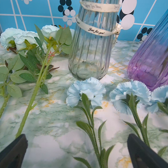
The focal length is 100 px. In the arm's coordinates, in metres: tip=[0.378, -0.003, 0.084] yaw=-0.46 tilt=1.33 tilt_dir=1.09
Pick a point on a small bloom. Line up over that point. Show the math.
Small bloom: at (87, 90)
Where the gripper would land: (70, 163)
Gap right in the picture ≈ 0.024 m
Gap up in the picture ≈ 0.085 m
Picture right, in the arm's axes = (cos(yaw), sin(yaw)) = (cos(-0.46), sin(-0.46)) = (0.896, -0.444)
Picture up, in the arm's axes = (-sin(yaw), cos(yaw)) = (0.444, 0.896)
Move = gap right × picture right + gap up × picture up = 0.024 × (0.896, -0.444) + 0.085 × (0.444, 0.896) = (0.059, 0.066) m
Target = tip + move = (0.378, -0.003) + (0.059, 0.066) = (0.437, 0.063) m
Distance to move = √(0.059² + 0.066²) = 0.089 m
Lined up before moving (within 0.02 m)? 0.089 ≥ 0.02, so no
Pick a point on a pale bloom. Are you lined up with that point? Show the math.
Pale bloom: at (18, 38)
Where the gripper would land: (70, 163)
Gap right in the picture ≈ -0.148 m
Gap up in the picture ≈ 0.230 m
Picture right, in the arm's axes = (cos(yaw), sin(yaw)) = (cos(-0.46), sin(-0.46)) = (0.896, -0.444)
Picture up, in the arm's axes = (-sin(yaw), cos(yaw)) = (0.444, 0.896)
Move = gap right × picture right + gap up × picture up = -0.148 × (0.896, -0.444) + 0.230 × (0.444, 0.896) = (-0.030, 0.272) m
Target = tip + move = (0.378, -0.003) + (-0.030, 0.272) = (0.348, 0.269) m
Distance to move = √((-0.030)² + 0.272²) = 0.274 m
Lined up (within 0.02 m)? 0.274 ≥ 0.02, so no
